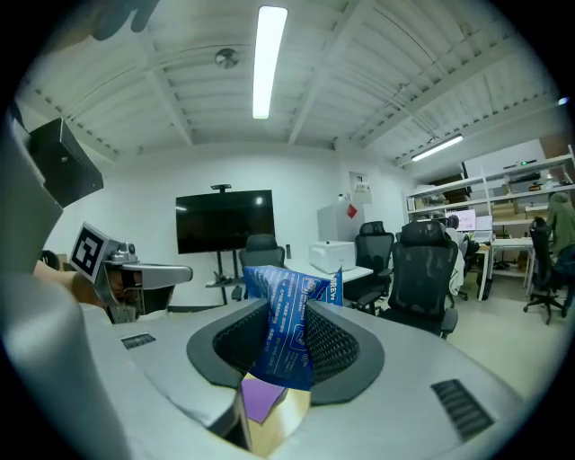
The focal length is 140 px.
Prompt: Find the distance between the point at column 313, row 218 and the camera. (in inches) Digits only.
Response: 113.0

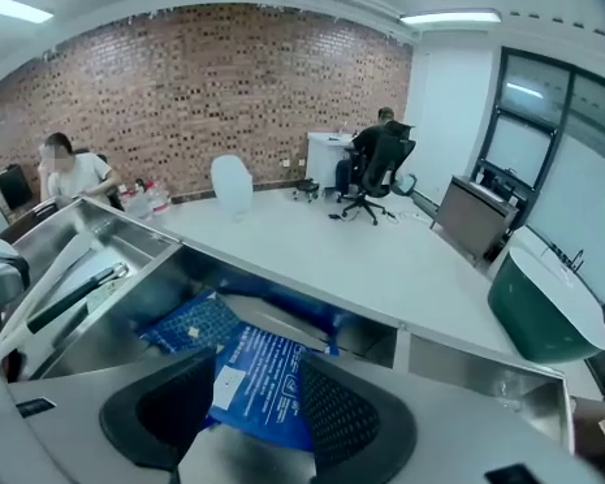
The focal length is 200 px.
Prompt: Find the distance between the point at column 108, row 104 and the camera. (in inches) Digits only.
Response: 61.4

